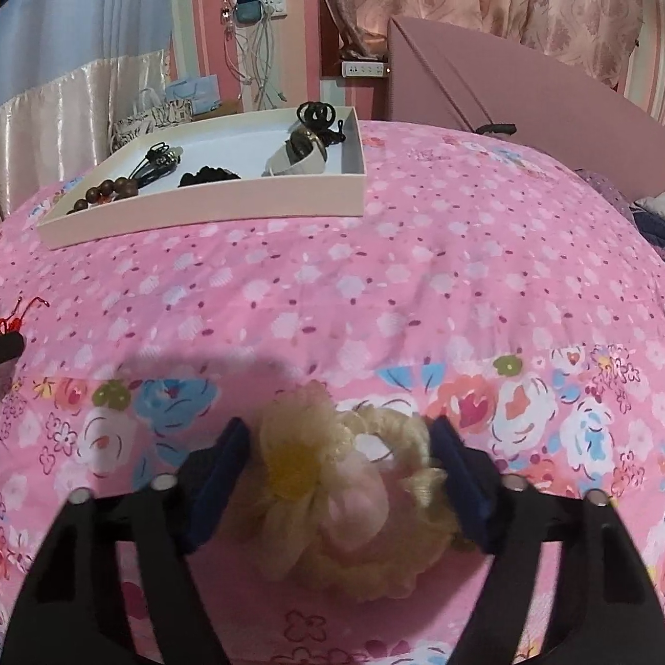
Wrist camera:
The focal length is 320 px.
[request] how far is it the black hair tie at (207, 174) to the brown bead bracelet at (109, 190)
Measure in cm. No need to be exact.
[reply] 14 centimetres.
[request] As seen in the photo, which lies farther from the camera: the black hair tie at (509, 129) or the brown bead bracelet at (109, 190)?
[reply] The black hair tie.
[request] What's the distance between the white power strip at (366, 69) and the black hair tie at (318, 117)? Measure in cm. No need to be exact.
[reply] 81 centimetres.
